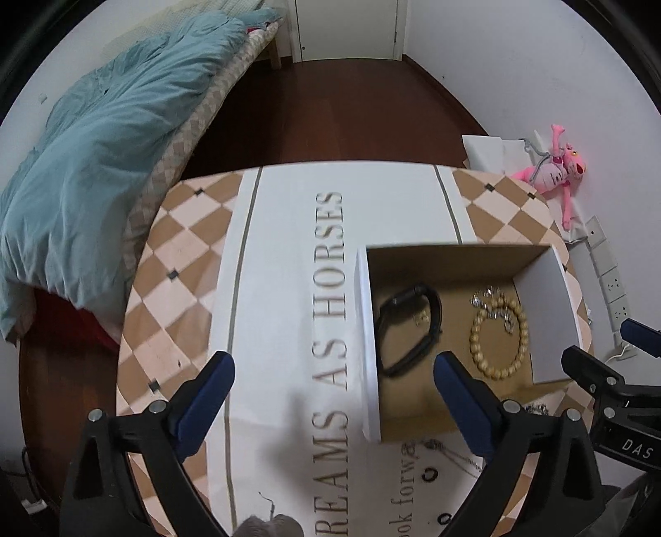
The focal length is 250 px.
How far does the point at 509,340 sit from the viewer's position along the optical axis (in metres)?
0.198

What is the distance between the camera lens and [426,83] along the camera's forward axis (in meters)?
1.323

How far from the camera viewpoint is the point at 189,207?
0.917 ft

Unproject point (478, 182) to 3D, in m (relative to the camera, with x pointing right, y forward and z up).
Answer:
(0.197, 0.284, 0.133)

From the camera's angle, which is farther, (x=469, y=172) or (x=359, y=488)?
(x=469, y=172)

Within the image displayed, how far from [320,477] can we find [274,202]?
280 mm

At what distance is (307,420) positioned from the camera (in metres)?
0.183

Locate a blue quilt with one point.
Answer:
(103,157)

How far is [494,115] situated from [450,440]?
1303 mm

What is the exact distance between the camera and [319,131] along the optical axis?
1.020 meters

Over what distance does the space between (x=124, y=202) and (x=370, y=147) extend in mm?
962

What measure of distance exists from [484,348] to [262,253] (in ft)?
0.763

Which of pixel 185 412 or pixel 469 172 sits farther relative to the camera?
pixel 469 172

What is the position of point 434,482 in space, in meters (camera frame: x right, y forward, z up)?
(0.087, 0.153, -0.173)

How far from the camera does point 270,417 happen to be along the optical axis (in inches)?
7.25

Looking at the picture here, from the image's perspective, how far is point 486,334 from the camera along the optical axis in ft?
0.665

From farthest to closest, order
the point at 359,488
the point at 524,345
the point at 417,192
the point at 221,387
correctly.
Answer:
the point at 417,192 > the point at 524,345 > the point at 359,488 > the point at 221,387

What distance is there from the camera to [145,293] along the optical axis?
0.232 m
